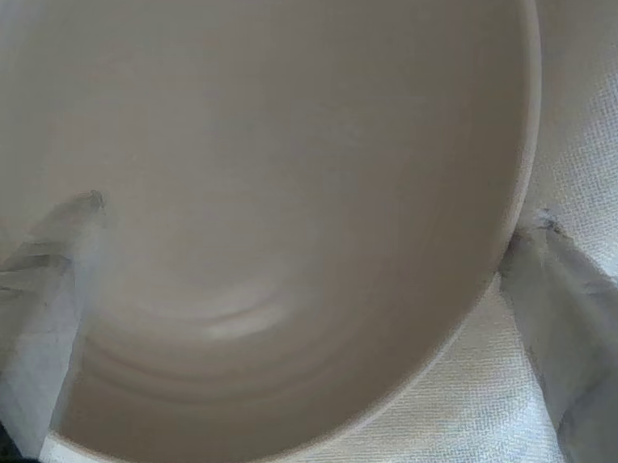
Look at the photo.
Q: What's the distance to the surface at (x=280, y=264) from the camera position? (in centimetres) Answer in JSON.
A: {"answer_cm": 15.9}
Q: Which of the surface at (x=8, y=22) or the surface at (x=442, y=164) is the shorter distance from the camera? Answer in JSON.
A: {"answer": "surface at (x=442, y=164)"}
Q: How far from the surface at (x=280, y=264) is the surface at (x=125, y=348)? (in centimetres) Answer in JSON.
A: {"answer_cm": 5.7}
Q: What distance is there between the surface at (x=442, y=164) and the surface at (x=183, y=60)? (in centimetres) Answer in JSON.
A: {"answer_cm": 8.6}
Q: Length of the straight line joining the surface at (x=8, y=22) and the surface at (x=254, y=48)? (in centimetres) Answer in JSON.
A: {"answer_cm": 8.5}
